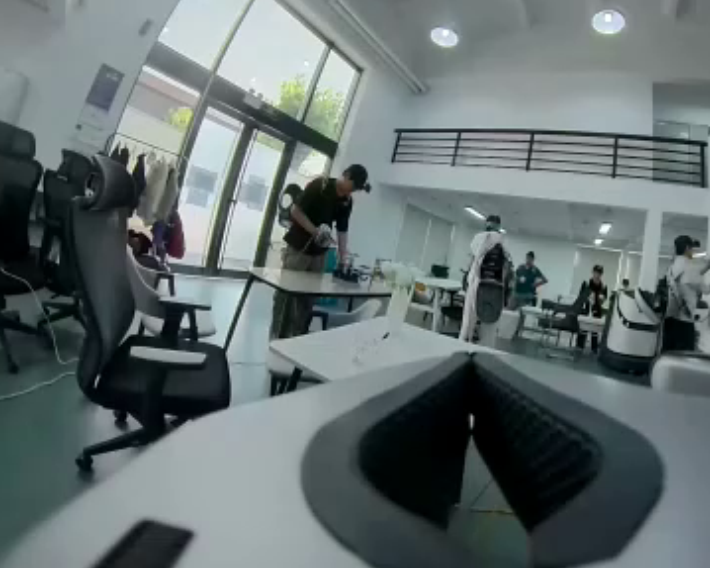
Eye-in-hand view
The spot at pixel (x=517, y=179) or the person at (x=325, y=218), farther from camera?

The spot at pixel (x=517, y=179)

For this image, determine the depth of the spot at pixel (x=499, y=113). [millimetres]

4421 millimetres

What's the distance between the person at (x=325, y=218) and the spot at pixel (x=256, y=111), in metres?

2.953 metres

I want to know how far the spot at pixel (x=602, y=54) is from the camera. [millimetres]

2931 millimetres

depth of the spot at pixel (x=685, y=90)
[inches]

97.7 inches

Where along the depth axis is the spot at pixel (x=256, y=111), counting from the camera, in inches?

165.3 inches

